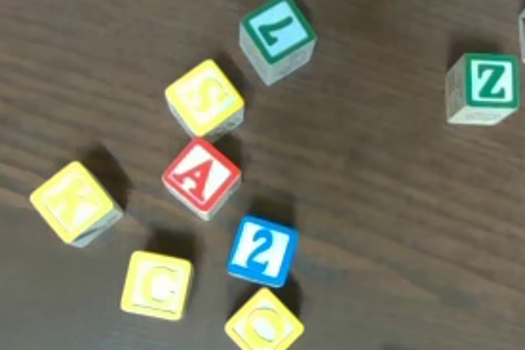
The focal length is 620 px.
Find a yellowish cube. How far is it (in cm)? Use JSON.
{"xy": [80, 210], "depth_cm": 30.3}
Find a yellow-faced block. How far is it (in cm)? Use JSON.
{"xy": [265, 326], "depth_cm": 30.7}
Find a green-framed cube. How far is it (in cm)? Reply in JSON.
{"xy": [486, 75], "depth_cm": 32.8}
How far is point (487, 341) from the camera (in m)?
0.349
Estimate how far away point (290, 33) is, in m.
0.319
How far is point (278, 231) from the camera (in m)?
0.311
